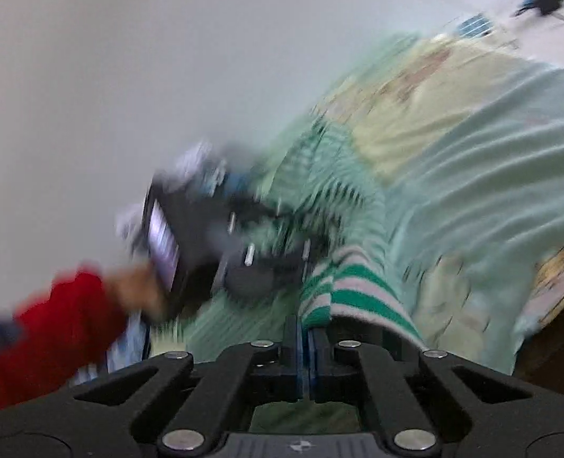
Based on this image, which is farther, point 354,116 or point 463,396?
point 354,116

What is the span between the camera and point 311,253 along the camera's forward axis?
38.4 centimetres

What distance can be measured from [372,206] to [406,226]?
5.6 centimetres

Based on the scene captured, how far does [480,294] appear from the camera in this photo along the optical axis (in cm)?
25.1

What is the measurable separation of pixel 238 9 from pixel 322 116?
1.039 feet

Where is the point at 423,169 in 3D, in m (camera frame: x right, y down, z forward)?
(0.151, -0.064, 0.401)

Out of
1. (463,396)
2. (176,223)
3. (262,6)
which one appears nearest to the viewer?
(463,396)

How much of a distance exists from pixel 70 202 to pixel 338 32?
811mm

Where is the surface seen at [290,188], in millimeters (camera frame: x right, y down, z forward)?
(12, -60, 577)

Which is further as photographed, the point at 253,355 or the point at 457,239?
the point at 457,239

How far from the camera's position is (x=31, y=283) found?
108.7cm

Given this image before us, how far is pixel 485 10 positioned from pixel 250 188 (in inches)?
28.74

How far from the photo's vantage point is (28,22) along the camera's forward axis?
735mm

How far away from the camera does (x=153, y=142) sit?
36.18 inches

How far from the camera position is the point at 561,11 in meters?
0.559

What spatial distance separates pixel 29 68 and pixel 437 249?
1.004 metres

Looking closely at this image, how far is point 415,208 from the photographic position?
1.217 feet

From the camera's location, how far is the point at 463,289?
0.266 metres

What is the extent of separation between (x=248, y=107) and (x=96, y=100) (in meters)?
0.377

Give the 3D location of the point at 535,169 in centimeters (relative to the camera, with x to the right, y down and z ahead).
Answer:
(20.4, -4.9, 27.0)

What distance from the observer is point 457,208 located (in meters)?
0.324

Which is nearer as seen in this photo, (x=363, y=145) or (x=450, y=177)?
(x=450, y=177)

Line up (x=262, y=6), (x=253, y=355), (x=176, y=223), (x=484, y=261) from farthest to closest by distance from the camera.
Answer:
(x=262, y=6) → (x=176, y=223) → (x=484, y=261) → (x=253, y=355)
